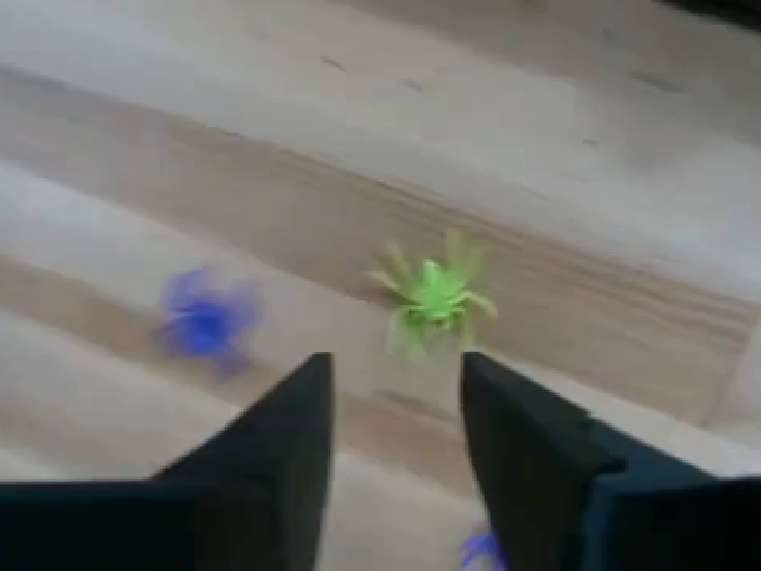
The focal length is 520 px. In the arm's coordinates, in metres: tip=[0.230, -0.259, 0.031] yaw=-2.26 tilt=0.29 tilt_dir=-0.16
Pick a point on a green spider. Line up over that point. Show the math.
Green spider: pixel (432, 287)
Going straight down, the gripper lands at: (412, 337)
Error right in the picture ≈ 0.005 m
Error up in the picture ≈ 0.014 m
Picture right, in the arm's axes = (cos(yaw), sin(yaw)) = (cos(-2.26), sin(-2.26)) = (-0.636, -0.772)
Picture up, in the arm's axes = (-sin(yaw), cos(yaw)) = (0.772, -0.636)
Move = error right · picture right + error up · picture up = 0.005 · (-0.636, -0.772) + 0.014 · (0.772, -0.636) = (0.008, -0.013) m
New position = tip + move = (0.230, -0.259) + (0.008, -0.013) = (0.238, -0.272) m
Distance to move = √(0.008² + (-0.013)²) = 0.015 m
Lined up already (within 0.02 m)? 0.015 < 0.02, so yes
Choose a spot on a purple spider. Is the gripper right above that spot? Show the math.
Purple spider: pixel (213, 316)
Going straight down, the gripper lands at: (412, 337)
Error right in the picture ≈ -0.058 m
Error up in the picture ≈ 0.005 m
Picture right, in the arm's axes = (cos(yaw), sin(yaw)) = (cos(-2.26), sin(-2.26)) = (-0.636, -0.772)
Picture up, in the arm's axes = (-sin(yaw), cos(yaw)) = (0.772, -0.636)
Move = error right · picture right + error up · picture up = -0.058 · (-0.636, -0.772) + 0.005 · (0.772, -0.636) = (0.041, 0.042) m
New position = tip + move = (0.230, -0.259) + (0.041, 0.042) = (0.271, -0.217) m
Distance to move = √(0.041² + 0.042²) = 0.059 m
Lined up (within 0.02 m)? 0.059 ≥ 0.02, so no
